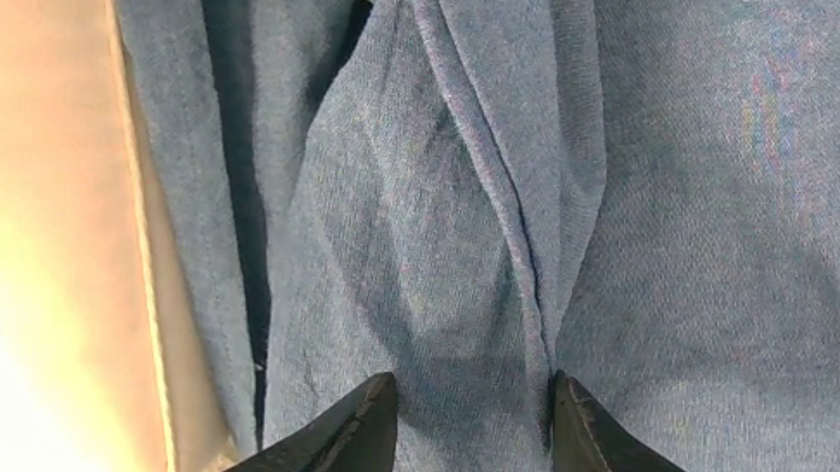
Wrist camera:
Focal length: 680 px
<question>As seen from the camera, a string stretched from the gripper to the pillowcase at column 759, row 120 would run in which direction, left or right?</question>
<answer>Right.</answer>
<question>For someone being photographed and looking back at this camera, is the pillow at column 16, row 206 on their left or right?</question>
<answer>Right.</answer>
